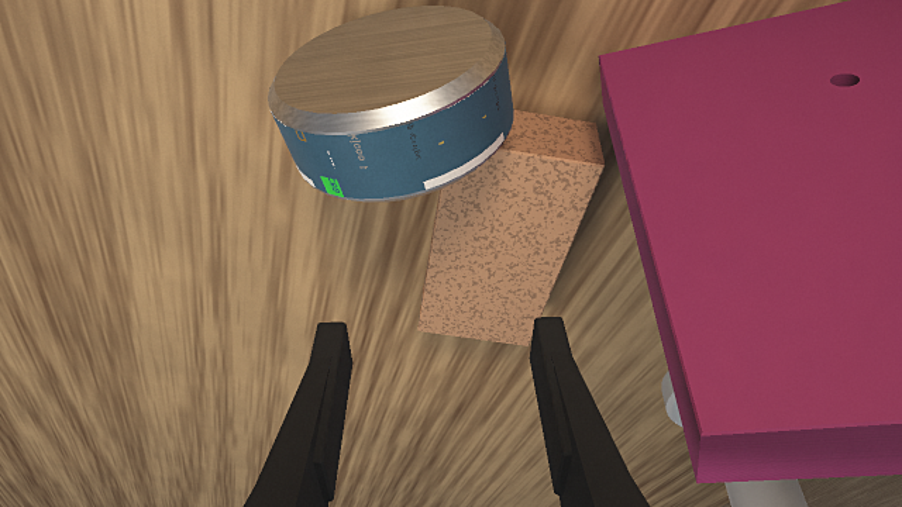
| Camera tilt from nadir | 45° |
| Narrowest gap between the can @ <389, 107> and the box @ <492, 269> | 0.010 meters |
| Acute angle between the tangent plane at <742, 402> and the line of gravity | 0° |
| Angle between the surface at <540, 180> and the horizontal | 0° |
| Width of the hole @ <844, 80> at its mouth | 0.008 meters |
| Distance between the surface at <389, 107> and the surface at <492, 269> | 0.131 meters |
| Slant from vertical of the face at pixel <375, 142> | 88° |
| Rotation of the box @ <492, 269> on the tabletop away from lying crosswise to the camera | 82° |
